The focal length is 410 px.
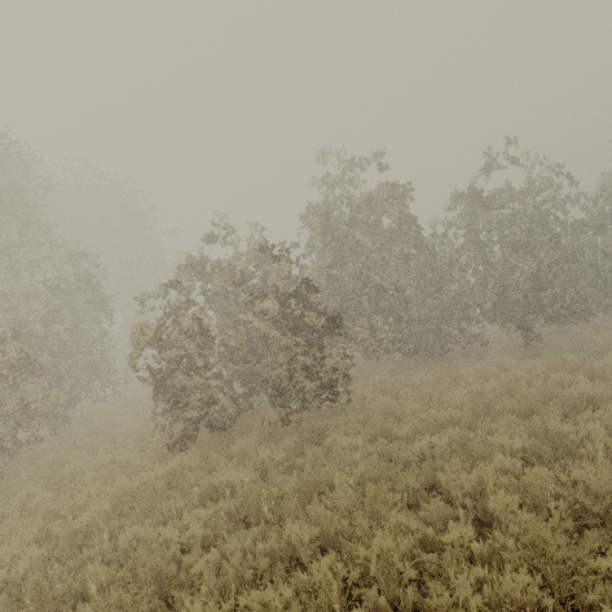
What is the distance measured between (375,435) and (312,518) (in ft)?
12.2

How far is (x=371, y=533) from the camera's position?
4.85 m

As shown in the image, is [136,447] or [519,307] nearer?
[136,447]

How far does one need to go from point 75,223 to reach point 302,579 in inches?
1088

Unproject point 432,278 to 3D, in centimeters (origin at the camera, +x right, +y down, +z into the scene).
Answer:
(455, -90, 1532)

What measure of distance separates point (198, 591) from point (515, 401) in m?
7.00

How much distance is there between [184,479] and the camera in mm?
8060

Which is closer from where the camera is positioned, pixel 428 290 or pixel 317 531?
pixel 317 531

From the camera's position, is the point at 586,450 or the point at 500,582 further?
the point at 586,450

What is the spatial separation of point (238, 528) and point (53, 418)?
9.13 metres

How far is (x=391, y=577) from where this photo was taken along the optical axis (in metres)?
4.25

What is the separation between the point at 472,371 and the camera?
39.1 ft

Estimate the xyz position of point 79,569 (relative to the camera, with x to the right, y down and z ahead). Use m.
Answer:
(-3.27, 3.82, 5.51)

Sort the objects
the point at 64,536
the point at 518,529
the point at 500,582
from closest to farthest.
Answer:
the point at 500,582 < the point at 518,529 < the point at 64,536

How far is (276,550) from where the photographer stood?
5047mm

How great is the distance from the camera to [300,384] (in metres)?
9.04

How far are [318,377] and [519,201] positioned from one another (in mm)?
9361

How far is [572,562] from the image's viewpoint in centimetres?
395

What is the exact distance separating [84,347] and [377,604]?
14.6m

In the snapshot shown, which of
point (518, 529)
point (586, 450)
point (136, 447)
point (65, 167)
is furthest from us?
point (65, 167)

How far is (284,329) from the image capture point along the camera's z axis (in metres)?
9.32

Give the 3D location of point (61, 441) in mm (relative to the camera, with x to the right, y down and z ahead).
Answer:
(-6454, 3600, 10374)

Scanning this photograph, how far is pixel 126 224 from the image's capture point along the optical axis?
30.5 m
